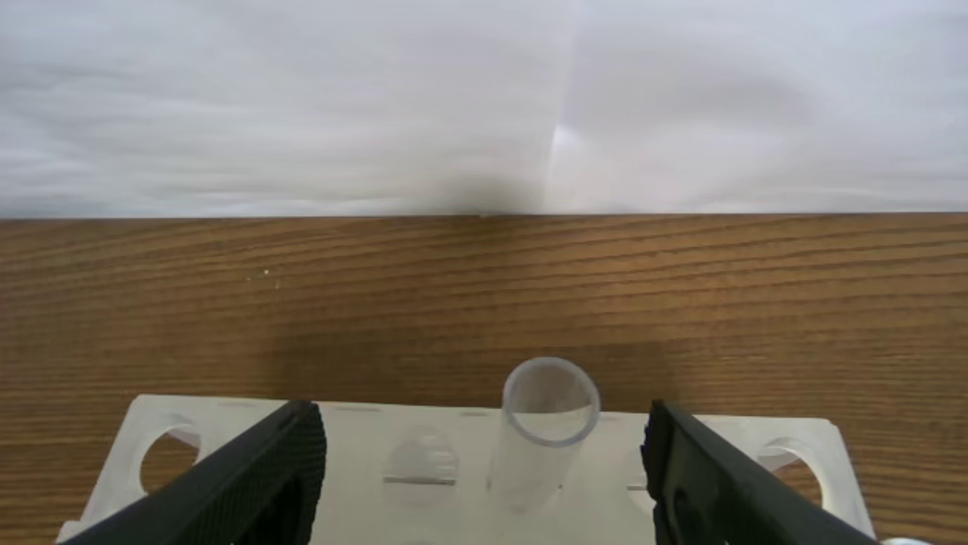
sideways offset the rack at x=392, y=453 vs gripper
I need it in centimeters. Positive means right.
-2.4
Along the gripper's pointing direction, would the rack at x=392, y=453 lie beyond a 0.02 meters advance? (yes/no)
No
